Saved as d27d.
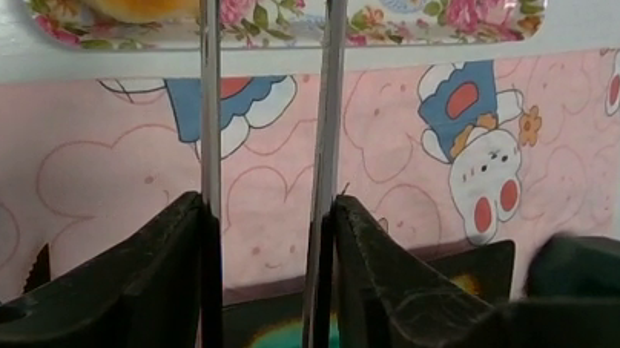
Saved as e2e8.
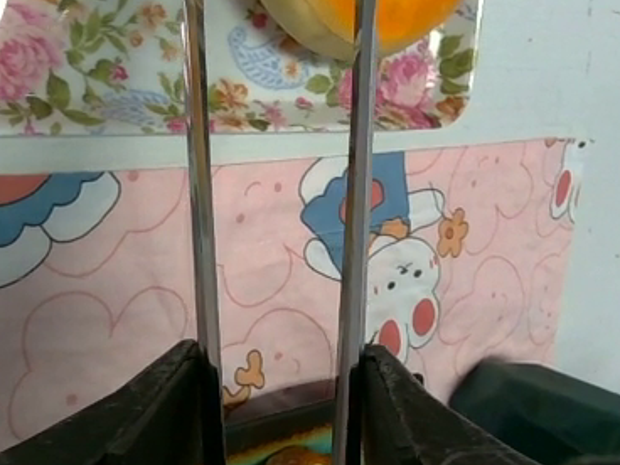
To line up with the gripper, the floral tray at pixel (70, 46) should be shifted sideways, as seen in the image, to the right.
